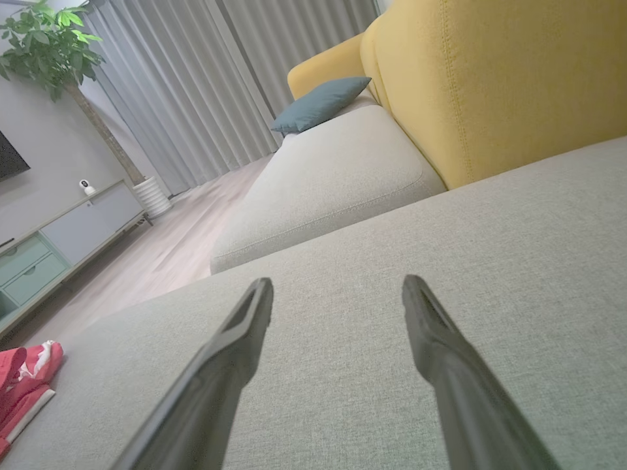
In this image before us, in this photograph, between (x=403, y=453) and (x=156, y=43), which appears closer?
(x=403, y=453)

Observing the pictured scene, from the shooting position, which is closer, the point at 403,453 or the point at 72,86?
the point at 403,453

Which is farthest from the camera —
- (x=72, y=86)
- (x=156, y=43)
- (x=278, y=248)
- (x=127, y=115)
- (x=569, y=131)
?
(x=127, y=115)

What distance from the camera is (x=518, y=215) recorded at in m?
0.322

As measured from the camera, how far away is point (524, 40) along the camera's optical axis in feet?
1.459

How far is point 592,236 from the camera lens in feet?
0.837

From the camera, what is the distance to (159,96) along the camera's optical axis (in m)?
3.782

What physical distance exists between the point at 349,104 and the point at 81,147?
2.773 m

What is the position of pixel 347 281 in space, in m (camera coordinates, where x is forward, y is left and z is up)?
(0.342, -0.036, -0.051)

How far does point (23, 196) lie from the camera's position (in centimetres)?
257.2

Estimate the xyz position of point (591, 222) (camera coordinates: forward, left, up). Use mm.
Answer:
(269, -248, 12)

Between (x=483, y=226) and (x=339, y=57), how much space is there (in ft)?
8.751

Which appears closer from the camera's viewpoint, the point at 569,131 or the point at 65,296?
the point at 569,131

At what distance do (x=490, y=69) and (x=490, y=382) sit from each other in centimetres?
53.9

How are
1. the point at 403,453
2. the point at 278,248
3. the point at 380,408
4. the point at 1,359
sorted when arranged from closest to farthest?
the point at 403,453 < the point at 380,408 < the point at 1,359 < the point at 278,248

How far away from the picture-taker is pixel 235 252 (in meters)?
0.729

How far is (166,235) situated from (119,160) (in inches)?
52.10

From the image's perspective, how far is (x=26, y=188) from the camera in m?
2.613

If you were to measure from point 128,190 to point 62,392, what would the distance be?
3.075 m

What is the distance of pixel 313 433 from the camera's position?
216mm

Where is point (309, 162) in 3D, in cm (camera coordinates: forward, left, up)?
(97.4, 1.0, 21.4)

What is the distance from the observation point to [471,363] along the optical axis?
6.8cm

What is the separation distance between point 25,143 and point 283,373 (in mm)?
3487
